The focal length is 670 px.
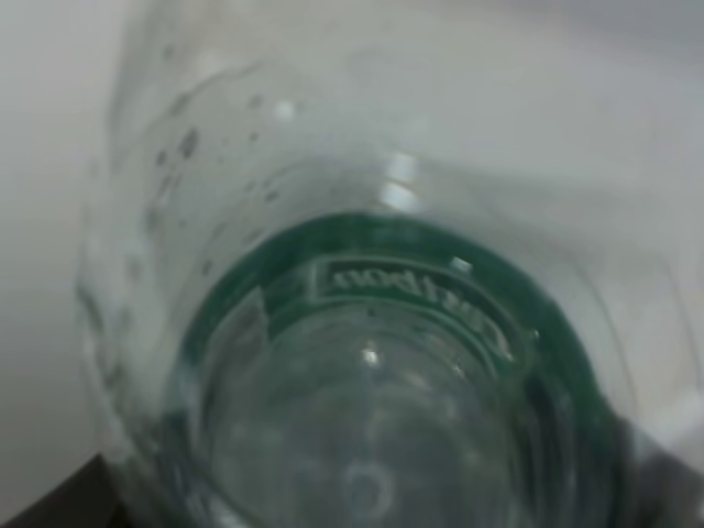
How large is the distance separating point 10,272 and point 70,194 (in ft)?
0.083

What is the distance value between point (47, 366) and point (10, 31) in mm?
111

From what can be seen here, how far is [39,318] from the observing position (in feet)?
0.494

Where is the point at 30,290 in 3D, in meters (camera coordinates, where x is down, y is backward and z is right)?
(0.006, -0.154, -0.074)

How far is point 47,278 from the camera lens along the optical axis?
15.7 centimetres

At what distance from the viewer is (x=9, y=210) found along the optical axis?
166mm

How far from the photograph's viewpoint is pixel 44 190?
0.170 meters

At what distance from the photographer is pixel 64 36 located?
19.9 cm

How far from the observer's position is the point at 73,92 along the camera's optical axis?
0.188m

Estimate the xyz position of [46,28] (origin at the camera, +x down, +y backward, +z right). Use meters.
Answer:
(-0.070, -0.200, -0.091)

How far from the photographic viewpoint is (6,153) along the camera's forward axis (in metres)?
0.175

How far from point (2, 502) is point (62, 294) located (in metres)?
0.047

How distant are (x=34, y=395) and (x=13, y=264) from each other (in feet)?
0.115

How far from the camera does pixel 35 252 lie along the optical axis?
160mm

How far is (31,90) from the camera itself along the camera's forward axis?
0.615 feet

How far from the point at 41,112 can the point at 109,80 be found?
0.068ft

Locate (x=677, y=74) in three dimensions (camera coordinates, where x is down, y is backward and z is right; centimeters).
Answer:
(-5.8, -20.6, 9.8)

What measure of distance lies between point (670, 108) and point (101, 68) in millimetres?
167
